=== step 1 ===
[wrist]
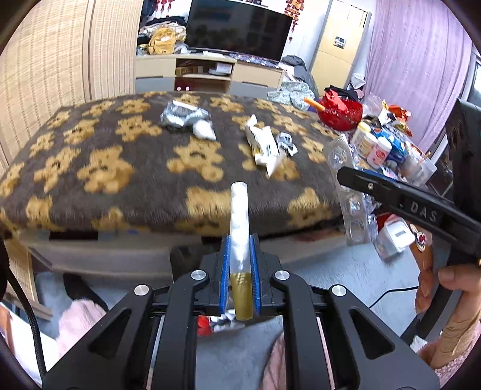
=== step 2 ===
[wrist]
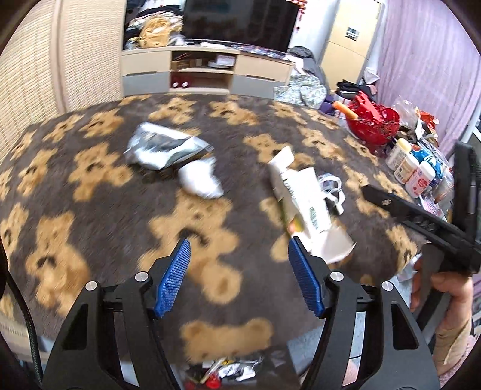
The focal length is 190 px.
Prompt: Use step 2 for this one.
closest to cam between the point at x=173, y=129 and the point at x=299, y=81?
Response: the point at x=173, y=129

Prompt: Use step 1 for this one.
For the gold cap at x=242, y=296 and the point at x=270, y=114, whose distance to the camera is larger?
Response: the point at x=270, y=114

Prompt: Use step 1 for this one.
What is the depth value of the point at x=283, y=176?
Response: around 13.6 inches

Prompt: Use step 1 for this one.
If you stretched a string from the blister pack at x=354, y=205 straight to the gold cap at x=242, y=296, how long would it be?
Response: around 5.1 inches

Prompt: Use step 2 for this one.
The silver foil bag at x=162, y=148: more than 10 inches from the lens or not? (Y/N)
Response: N

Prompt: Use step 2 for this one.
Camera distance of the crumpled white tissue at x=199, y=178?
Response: around 8.1 inches

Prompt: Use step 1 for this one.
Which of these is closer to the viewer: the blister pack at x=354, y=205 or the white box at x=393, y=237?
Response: the blister pack

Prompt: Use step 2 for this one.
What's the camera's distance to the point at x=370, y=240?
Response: around 8.7 inches

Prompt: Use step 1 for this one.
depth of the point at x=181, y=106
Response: around 14.1 inches

